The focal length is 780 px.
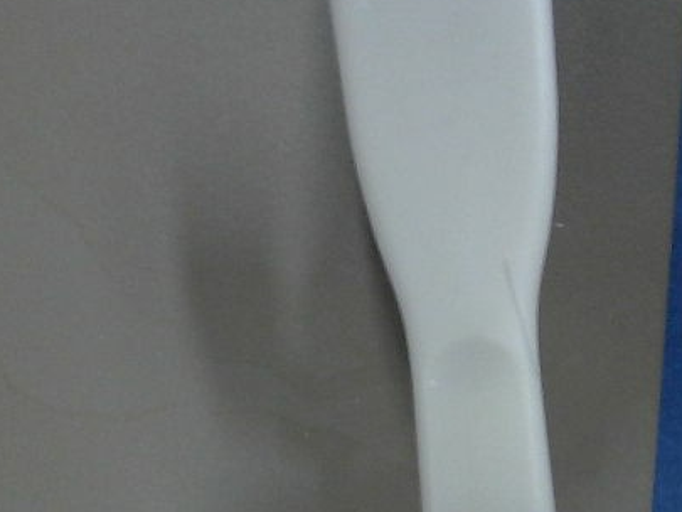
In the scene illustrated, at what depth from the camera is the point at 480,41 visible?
4.61 inches

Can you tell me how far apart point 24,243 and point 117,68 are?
0.052 meters

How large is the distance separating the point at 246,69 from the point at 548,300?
94 millimetres

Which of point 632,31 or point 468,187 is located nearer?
point 468,187

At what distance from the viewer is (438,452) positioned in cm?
12.9

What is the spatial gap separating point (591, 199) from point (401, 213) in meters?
0.083

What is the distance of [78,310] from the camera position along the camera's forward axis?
0.210m

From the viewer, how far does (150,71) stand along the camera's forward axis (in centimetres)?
19.9

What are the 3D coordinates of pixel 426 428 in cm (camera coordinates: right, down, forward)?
(1.4, 2.9, 12.9)

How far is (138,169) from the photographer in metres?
0.202

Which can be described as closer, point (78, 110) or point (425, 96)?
point (425, 96)

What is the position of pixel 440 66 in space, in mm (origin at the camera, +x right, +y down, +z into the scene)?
(15, -29, 118)

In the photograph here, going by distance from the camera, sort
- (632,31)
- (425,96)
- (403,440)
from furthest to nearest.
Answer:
(403,440) → (632,31) → (425,96)

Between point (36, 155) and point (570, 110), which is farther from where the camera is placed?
point (36, 155)

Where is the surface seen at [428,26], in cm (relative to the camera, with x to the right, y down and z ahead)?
(1.3, -3.5, 11.7)

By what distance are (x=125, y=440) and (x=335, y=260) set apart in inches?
2.99

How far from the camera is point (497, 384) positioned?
0.410ft

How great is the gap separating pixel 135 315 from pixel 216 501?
0.179 feet

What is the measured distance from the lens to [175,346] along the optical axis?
20.7 centimetres

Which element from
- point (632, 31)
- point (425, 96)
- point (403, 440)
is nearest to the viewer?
point (425, 96)

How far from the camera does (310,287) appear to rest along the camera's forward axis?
200 mm

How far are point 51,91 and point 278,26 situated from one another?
2.38 inches

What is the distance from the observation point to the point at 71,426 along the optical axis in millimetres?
215
